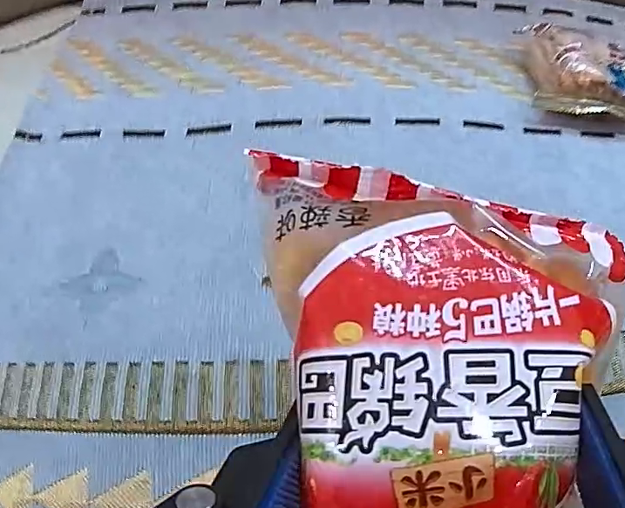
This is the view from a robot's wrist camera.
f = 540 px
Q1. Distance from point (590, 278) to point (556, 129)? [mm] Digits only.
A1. 228

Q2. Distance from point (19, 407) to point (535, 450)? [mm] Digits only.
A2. 210

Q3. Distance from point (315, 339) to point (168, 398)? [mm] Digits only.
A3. 132

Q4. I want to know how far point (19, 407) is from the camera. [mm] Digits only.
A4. 206

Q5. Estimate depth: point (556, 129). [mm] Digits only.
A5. 306

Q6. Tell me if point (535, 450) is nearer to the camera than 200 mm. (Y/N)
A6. Y.

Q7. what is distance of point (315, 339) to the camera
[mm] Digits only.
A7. 105

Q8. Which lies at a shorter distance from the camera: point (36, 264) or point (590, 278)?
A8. point (590, 278)

